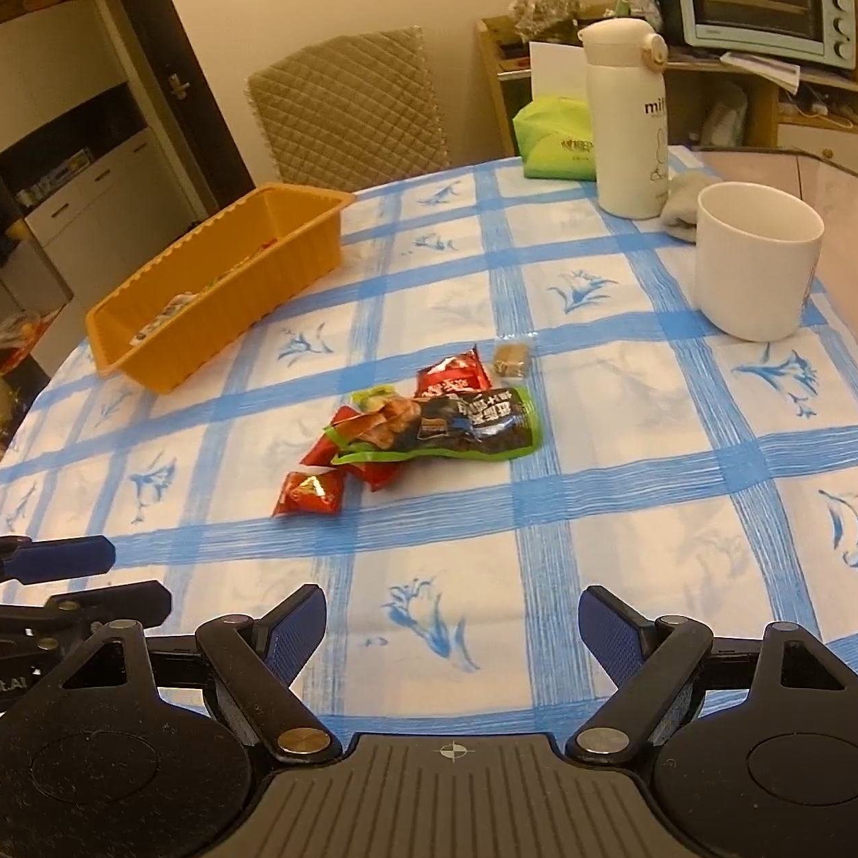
(1) How wide is the packet at (486, 426), so I know how far to open the claw?
Solution: 3.1cm
(2) Would you say the red snack at (319, 493) or the grey cloth is farther from the camera?
Solution: the grey cloth
(3) how long the packet at (486, 426) in real life
Solution: 11.3cm
